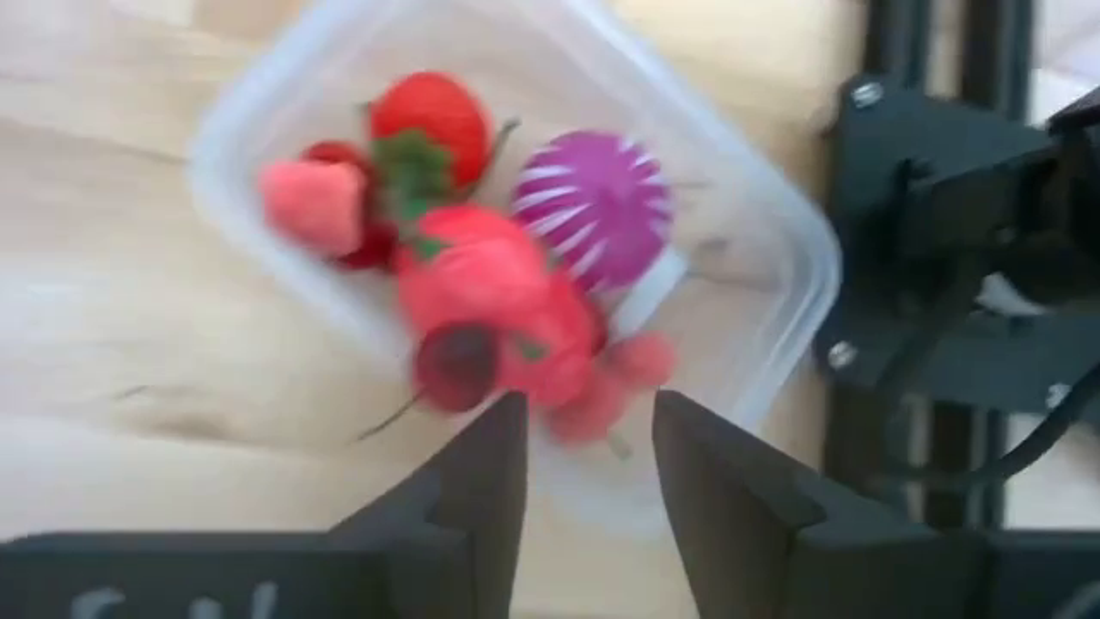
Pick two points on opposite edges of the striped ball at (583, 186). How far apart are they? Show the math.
Actual span ~ 5.2 cm
Edges: (545, 146), (654, 261)
Span in pixels = sqrt((654 - 545)**2 + (261 - 146)**2) = 158 px
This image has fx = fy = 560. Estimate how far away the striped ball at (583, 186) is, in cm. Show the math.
Depth = focal length * actual span / span in pixels = 560 * 5.2 / 158 = 18.4 cm
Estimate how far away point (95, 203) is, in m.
0.185
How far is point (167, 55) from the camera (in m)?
0.193
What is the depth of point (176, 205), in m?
0.190
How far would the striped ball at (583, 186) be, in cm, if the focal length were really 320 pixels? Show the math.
Depth = focal length * actual span / span in pixels = 320 * 5.2 / 158 = 10.5 cm
